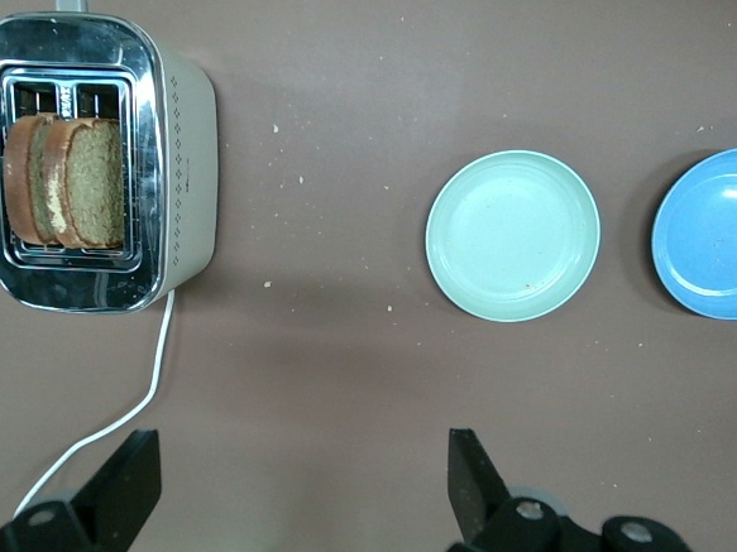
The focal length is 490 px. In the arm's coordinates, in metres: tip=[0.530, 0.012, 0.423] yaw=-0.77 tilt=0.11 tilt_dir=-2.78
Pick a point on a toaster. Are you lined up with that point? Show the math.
Toaster: pixel (70, 62)
Going straight down, the gripper lands at: (344, 239)
Gap right in the picture ≈ -0.207 m
Gap up in the picture ≈ 0.174 m
Picture right, in the arm's axes = (cos(yaw), sin(yaw)) = (cos(-0.77), sin(-0.77)) = (0.718, -0.696)
Picture up, in the arm's axes = (-sin(yaw), cos(yaw)) = (0.696, 0.718)
Move = gap right × picture right + gap up × picture up = -0.207 × (0.718, -0.696) + 0.174 × (0.696, 0.718) = (-0.028, 0.269) m
Target = tip + move = (0.530, 0.012) + (-0.028, 0.269) = (0.502, 0.281) m
Length of the move = √((-0.028)² + 0.269²) = 0.270 m
Lined up (within 0.02 m)? 0.270 ≥ 0.02, so no
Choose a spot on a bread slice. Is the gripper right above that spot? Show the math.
Bread slice: pixel (24, 195)
Going straight down, the gripper lands at: (344, 239)
Gap right in the picture ≈ -0.235 m
Gap up in the picture ≈ 0.073 m
Picture right, in the arm's axes = (cos(yaw), sin(yaw)) = (cos(-0.77), sin(-0.77)) = (0.718, -0.696)
Picture up, in the arm's axes = (-sin(yaw), cos(yaw)) = (0.696, 0.718)
Move = gap right × picture right + gap up × picture up = -0.235 × (0.718, -0.696) + 0.073 × (0.696, 0.718) = (-0.118, 0.216) m
Target = tip + move = (0.530, 0.012) + (-0.118, 0.216) = (0.412, 0.228) m
Length of the move = √((-0.118)² + 0.216²) = 0.246 m
Lined up (within 0.02 m)? 0.246 ≥ 0.02, so no
